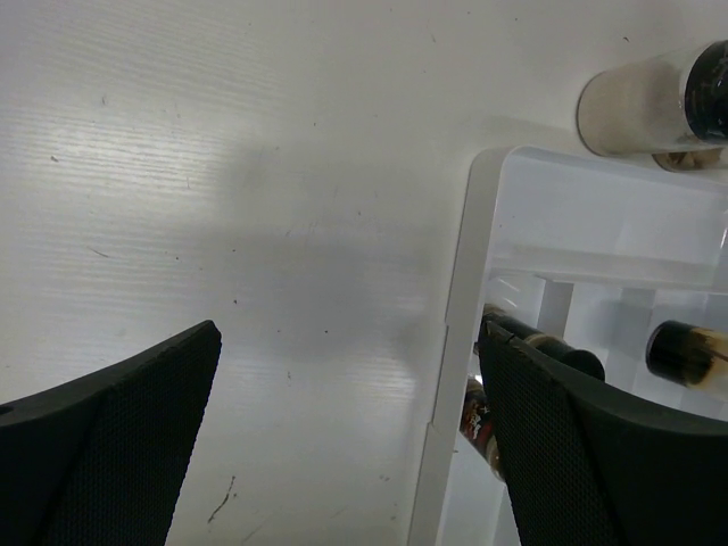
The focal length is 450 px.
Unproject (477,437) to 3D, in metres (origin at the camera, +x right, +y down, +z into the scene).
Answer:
(0.078, 0.110, 0.305)

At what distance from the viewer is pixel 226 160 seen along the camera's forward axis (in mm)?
279

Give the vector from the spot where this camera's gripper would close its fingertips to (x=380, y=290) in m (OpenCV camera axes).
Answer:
(0.018, -0.007, 0.175)

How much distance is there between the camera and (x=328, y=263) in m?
0.310

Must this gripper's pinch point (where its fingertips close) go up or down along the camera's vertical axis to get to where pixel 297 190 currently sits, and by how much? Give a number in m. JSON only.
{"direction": "up", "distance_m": 0.074}

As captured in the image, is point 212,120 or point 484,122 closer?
point 212,120

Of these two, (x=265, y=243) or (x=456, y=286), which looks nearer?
(x=265, y=243)

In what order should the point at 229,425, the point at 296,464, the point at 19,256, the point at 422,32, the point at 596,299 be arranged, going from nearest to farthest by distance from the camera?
1. the point at 19,256
2. the point at 422,32
3. the point at 229,425
4. the point at 296,464
5. the point at 596,299

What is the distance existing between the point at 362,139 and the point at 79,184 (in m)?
0.174

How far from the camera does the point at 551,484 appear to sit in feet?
0.290

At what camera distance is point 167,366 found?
0.358 feet

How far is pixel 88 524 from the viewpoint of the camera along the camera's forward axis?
8.0 cm

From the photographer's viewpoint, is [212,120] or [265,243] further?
[265,243]

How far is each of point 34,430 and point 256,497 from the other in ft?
0.996

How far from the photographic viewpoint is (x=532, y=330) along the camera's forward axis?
0.953ft

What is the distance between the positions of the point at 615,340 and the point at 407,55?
0.296m

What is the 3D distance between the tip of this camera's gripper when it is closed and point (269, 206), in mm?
165

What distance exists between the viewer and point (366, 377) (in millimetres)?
336

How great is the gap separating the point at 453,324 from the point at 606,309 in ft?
0.489

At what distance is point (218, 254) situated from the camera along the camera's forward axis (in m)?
0.289

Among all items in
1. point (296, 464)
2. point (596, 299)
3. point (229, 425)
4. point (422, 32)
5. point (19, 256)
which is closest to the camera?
point (19, 256)

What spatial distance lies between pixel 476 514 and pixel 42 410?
394 millimetres

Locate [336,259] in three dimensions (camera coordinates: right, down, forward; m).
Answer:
(-0.019, -0.012, 0.311)

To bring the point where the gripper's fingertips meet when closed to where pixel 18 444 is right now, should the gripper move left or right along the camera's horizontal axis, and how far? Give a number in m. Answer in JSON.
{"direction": "left", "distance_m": 0.043}

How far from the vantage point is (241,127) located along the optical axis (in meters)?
0.277

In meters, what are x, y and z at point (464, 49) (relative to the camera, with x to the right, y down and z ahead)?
(0.069, -0.156, 0.305)

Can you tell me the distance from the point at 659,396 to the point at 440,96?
1.138ft
